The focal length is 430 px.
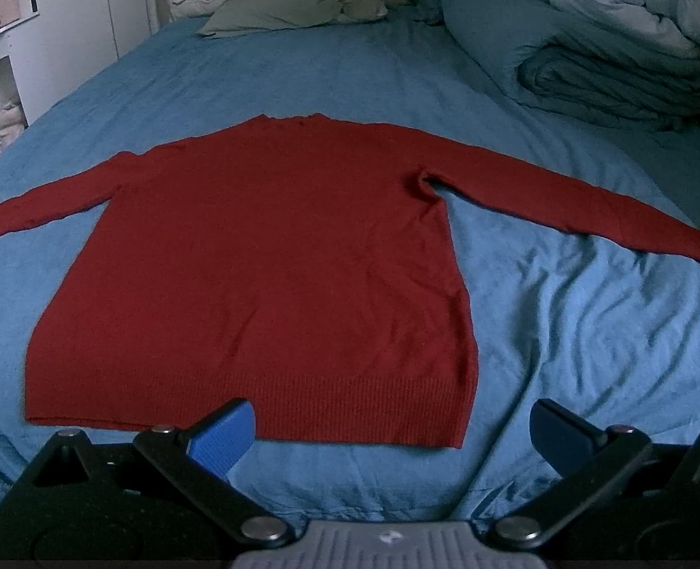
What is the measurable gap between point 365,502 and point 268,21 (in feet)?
4.831

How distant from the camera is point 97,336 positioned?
1.207 feet

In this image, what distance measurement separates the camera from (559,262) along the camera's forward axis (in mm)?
436

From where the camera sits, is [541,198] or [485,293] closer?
[485,293]

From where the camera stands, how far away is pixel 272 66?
933 millimetres

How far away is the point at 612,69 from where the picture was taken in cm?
65.0

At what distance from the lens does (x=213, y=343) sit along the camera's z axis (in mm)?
363

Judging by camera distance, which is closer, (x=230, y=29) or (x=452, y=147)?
(x=452, y=147)

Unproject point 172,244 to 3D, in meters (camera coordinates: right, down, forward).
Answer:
(-0.206, -0.047, 0.461)

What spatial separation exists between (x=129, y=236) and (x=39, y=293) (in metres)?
0.138

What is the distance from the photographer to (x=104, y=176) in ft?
1.928

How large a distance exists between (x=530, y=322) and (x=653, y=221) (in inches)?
11.70

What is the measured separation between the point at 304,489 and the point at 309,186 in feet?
1.201

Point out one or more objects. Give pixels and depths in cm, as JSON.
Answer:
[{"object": "bed", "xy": [585, 314], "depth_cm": 38.0}, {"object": "red long-sleeved sweater", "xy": [266, 279], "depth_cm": 41.6}]

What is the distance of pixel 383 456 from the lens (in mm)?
304

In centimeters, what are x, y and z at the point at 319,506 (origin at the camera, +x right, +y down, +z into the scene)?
(-2.6, 16.6, 28.9)

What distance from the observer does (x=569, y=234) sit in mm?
470

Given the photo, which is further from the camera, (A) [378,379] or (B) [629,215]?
(B) [629,215]
